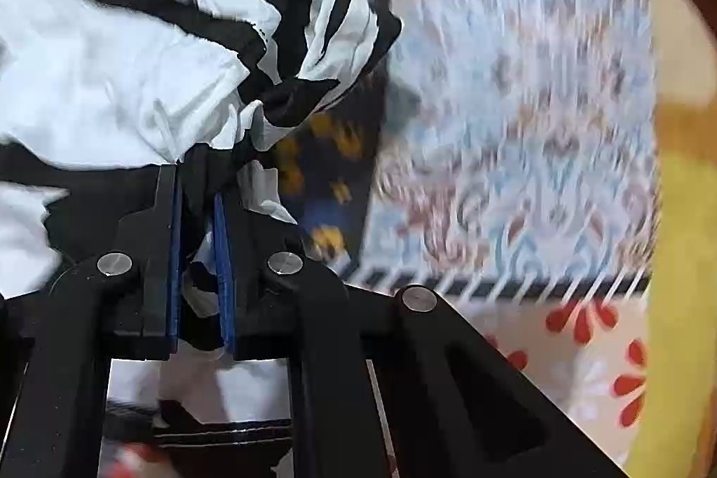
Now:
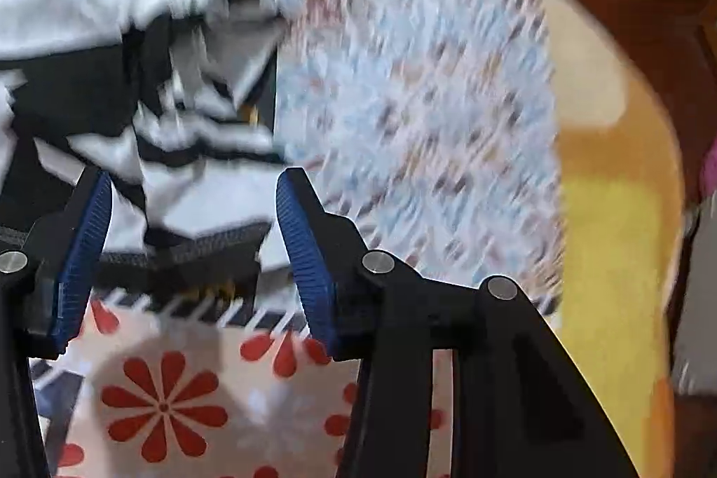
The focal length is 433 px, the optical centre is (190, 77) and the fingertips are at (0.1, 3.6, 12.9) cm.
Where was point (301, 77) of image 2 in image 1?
[416, 25]
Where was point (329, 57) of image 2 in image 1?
[443, 6]
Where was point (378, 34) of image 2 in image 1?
out of view
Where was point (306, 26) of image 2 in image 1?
out of view
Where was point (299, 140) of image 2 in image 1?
[413, 89]
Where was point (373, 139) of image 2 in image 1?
[486, 92]
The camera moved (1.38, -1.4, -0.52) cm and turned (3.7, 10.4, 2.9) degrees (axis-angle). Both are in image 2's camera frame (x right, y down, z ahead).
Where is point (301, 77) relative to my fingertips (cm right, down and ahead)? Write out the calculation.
Same point in image 1: (416, 25)
Lens distortion: too large to triangulate
Depth ≈ 17.9 cm
Right of the camera = (x − centre x) × depth / focal length = (301 − 190) × 17.9 / 433 = 4.6 cm
Down from the camera = (y − centre y) × depth / focal length = (77 − 77) × 17.9 / 433 = 0.0 cm
Offset = (right, down, depth) − fingertips = (4.6, 0.0, 17.9) − (0.1, 3.6, 12.9) = (4.5, -3.6, 5.0) cm
Would closing now pinch that exact spot? no
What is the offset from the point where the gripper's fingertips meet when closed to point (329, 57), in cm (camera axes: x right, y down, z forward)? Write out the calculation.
Same point in image 1: (443, 6)
Lens distortion: too large to triangulate
Depth ≈ 17.5 cm
Right of the camera ≈ 5.8 cm
Down from the camera ≈ -0.8 cm
Offset = (right, down, depth) − fingertips = (5.8, -0.8, 17.5) − (0.1, 3.6, 12.9) = (5.7, -4.4, 4.6) cm
Would closing now pinch that exact spot? no
